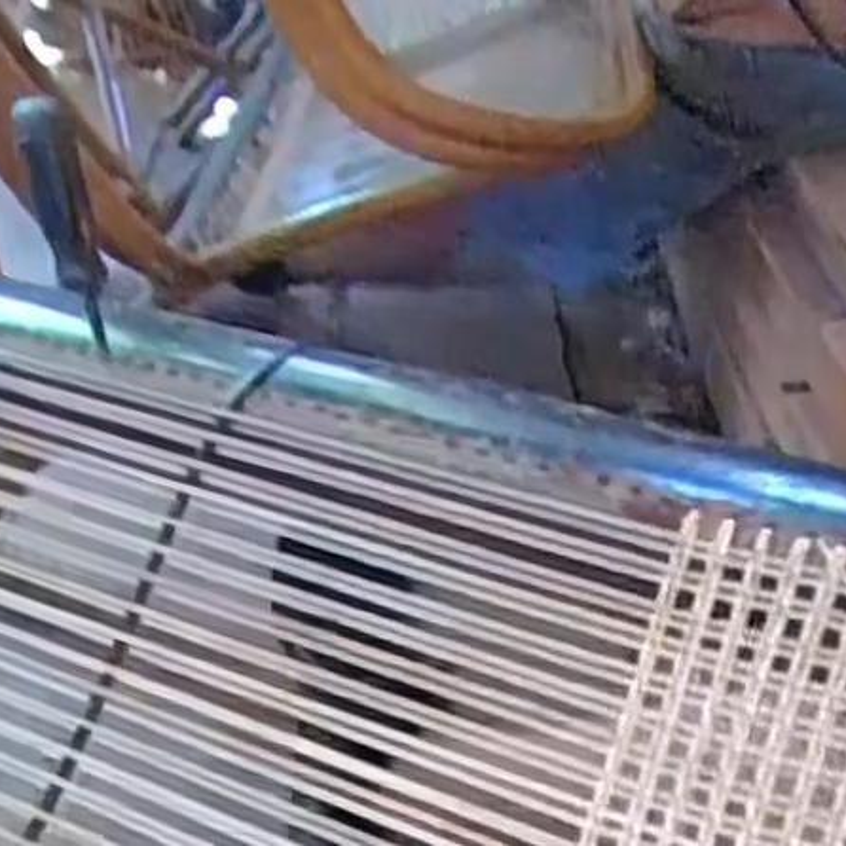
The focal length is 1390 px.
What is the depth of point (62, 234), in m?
0.590
